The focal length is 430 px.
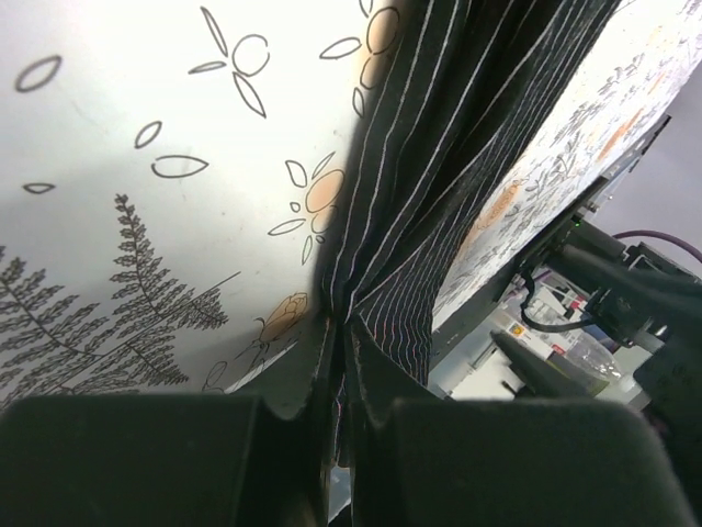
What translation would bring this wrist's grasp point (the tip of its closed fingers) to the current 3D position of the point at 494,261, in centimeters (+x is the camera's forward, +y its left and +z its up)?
(17.0, -11.4, 2.2)

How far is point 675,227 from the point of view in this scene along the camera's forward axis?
637 mm

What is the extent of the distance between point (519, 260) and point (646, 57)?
18.2 cm

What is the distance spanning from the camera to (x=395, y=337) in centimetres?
18.0

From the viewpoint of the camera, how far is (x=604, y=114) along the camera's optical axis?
28.4 centimetres

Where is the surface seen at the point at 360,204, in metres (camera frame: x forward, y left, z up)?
(0.111, -0.005, 0.016)

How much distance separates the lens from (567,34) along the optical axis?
12.3 centimetres

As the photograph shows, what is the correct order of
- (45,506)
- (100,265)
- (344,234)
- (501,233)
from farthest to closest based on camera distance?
(501,233)
(344,234)
(100,265)
(45,506)

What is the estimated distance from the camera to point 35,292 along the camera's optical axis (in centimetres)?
6.5

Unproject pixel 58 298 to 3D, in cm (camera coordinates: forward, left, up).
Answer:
(6.8, 4.6, -0.5)

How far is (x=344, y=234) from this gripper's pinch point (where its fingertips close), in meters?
0.042

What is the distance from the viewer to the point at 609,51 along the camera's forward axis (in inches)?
7.99

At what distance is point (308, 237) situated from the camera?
112 mm

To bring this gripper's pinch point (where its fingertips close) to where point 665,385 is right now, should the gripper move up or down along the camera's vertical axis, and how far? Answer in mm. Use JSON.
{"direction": "down", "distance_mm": 42}

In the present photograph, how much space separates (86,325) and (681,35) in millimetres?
411

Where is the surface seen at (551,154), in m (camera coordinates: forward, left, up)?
(0.244, -0.119, 0.064)

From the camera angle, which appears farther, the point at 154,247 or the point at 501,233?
the point at 501,233

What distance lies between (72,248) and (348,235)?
6.8 centimetres

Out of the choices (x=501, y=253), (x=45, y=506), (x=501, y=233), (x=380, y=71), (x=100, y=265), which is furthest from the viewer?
(x=501, y=253)

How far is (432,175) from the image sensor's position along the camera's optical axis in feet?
0.380

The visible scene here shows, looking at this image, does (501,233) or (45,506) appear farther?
(501,233)

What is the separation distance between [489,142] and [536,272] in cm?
38.4

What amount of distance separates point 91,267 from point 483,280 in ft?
0.998

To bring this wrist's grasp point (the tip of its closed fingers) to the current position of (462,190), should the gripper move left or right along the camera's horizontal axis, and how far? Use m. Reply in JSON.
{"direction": "right", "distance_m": 0.041}

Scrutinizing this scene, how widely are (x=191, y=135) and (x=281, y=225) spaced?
0.116ft

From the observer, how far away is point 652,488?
0.030m

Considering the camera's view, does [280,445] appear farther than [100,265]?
No
